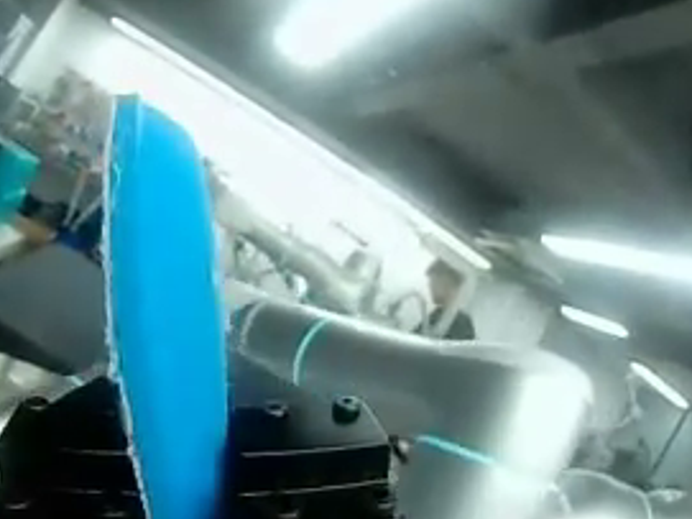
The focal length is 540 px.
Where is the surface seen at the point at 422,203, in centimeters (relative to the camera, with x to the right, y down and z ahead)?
(66.2, -45.5, 459.9)

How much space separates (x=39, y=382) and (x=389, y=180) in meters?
3.664

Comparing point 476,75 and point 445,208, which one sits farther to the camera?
point 445,208

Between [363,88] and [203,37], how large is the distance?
137.6 centimetres

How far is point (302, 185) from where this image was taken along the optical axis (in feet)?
14.448

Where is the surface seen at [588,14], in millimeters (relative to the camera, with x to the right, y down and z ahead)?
(1128, -960, 2022)

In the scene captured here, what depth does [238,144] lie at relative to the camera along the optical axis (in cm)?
419.0

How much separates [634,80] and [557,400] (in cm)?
241.5

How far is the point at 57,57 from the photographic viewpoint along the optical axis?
3.549 meters

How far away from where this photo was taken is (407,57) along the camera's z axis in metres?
2.984

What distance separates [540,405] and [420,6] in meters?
2.538

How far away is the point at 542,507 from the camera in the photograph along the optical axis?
1.175 ft

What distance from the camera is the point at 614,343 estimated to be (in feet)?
15.985

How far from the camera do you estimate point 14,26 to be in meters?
1.799

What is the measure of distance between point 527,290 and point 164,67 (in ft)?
12.988

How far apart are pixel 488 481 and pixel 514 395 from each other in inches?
2.50

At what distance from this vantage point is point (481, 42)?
8.433 feet

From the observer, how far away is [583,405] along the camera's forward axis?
380 mm

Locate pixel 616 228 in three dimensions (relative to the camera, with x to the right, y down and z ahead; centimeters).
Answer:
(203.2, -12.1, 365.5)
